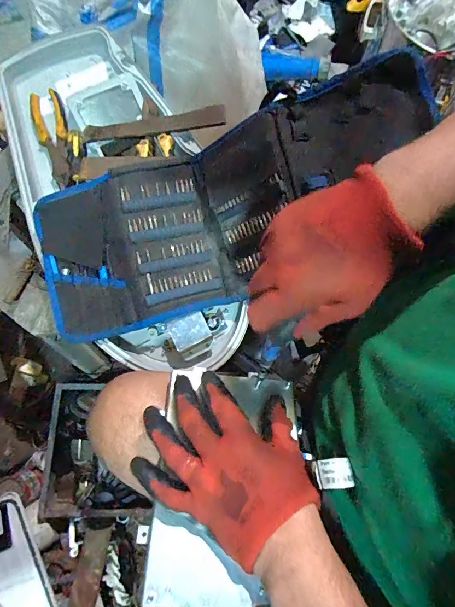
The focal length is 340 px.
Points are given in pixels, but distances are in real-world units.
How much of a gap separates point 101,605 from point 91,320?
1.963ft

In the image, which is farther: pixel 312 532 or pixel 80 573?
pixel 80 573

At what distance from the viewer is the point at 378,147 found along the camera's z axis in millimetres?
372

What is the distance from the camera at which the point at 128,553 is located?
64.5cm

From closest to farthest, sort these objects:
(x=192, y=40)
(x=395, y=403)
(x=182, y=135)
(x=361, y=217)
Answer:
(x=361, y=217)
(x=395, y=403)
(x=182, y=135)
(x=192, y=40)

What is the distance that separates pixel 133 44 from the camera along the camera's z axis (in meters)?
0.577

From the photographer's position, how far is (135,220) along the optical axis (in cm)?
44.8

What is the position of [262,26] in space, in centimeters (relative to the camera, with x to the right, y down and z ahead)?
(10.1, -80.3, 97.3)

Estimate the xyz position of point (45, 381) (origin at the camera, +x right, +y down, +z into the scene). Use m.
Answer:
(-0.440, 0.188, 0.812)

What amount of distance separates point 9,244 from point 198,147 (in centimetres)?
34.0

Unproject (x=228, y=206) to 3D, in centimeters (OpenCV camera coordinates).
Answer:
(0.1, -12.7, 44.2)

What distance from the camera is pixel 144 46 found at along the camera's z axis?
22.73 inches

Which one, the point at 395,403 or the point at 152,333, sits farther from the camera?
the point at 152,333

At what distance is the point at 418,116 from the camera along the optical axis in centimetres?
35.7

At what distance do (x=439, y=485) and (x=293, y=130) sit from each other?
0.367 metres

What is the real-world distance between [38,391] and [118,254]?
1.770 ft

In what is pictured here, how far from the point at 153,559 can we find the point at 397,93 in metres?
0.501

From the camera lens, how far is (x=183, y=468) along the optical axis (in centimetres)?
27.6

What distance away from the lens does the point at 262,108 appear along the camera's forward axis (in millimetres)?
401

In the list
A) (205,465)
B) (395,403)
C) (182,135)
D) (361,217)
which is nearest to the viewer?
(361,217)

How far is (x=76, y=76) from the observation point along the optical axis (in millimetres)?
577

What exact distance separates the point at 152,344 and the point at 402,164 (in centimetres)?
37.1

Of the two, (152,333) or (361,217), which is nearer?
(361,217)
